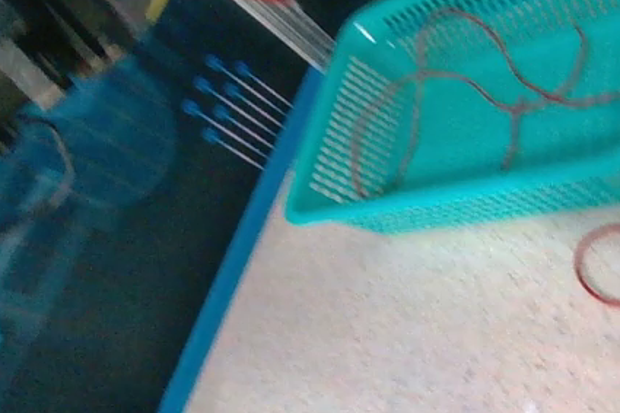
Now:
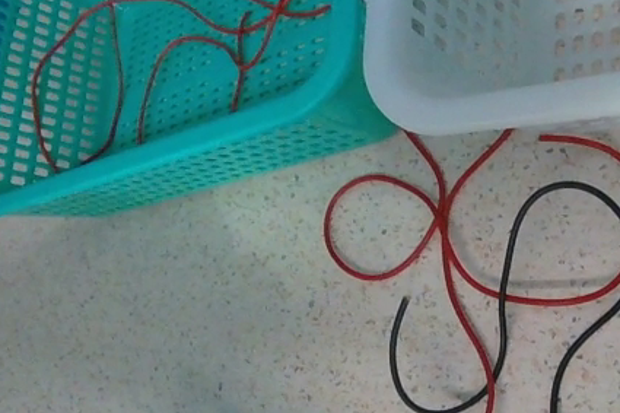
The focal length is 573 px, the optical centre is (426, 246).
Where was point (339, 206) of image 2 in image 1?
[589, 246]
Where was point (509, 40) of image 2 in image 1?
out of view
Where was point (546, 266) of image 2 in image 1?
out of view
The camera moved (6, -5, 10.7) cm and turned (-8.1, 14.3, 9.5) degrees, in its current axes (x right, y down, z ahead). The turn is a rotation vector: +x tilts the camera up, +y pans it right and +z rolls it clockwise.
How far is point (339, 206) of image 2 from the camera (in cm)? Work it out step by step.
Same point in image 1: (589, 246)
Lens distortion: small
With the camera's turn undone = (589, 246) rotated by (8.1, -14.3, -9.5) degrees = (434, 151)
Shift in x = 434 - 339 = 95 px
Pixels from centre = 434 - 426 = 8 px
Depth = (focal length × move right - pixels from centre × move ahead) / shift = (573 × 6 - 8 × 10.7) / 95 = (3438 - 85.6) / 95 = 3352.4 / 95 = 35.3 cm
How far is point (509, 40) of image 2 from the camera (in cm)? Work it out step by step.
Same point in image 1: out of view, so can't triangulate
Estimated depth ≈ 28.1 cm
